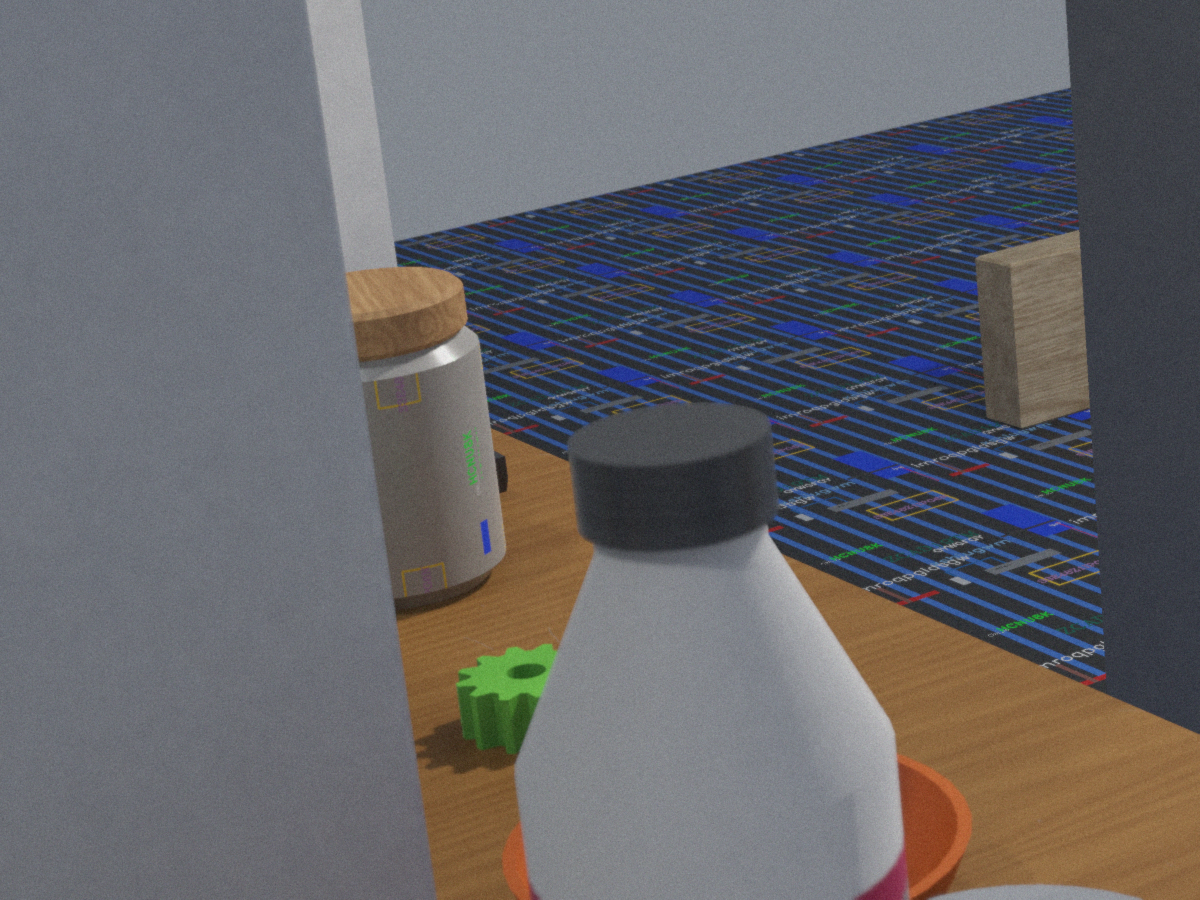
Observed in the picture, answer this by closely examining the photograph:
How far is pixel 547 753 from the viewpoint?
1.266ft

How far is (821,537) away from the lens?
340.8 cm

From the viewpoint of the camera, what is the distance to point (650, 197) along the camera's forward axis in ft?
18.317

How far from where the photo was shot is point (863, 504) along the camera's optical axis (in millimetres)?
3514

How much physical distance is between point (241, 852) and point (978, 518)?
302.2 centimetres

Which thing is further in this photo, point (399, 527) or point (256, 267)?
point (399, 527)

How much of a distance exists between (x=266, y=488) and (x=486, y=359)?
4.038 metres

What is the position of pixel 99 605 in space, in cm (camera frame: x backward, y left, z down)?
(-41.9, 8.0, 2.5)

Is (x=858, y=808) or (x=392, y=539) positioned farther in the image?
(x=392, y=539)

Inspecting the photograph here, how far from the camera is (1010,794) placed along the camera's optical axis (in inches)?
25.06

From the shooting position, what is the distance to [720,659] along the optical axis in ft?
1.229

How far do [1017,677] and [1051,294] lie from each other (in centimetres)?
307.5

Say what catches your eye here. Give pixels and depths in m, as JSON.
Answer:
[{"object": "bottle", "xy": [700, 691], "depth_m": 0.374}]

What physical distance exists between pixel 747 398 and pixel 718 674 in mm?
3690

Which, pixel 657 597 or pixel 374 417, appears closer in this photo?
pixel 657 597

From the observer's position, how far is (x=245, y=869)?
1.440 feet

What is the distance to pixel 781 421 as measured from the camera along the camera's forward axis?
391.9cm

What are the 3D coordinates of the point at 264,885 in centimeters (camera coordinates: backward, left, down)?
(-44.1, 5.7, 7.3)
